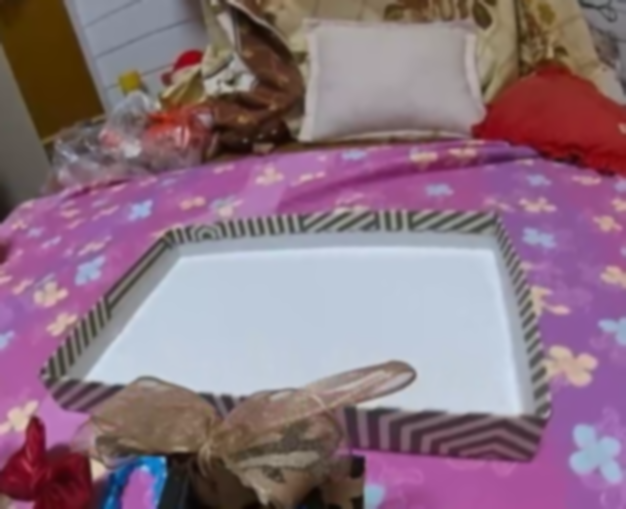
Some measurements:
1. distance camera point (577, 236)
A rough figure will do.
399 millimetres
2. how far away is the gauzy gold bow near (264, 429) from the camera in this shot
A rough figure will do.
110 millimetres
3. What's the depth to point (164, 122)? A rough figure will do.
1026 millimetres
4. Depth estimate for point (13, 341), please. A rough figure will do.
386 millimetres
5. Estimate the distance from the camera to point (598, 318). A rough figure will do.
285 millimetres
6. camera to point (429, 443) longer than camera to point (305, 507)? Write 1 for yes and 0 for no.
1
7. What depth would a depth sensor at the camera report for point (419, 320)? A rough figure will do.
307 millimetres
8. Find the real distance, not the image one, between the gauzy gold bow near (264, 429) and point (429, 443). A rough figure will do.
125 millimetres
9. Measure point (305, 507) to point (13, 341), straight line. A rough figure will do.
443 millimetres
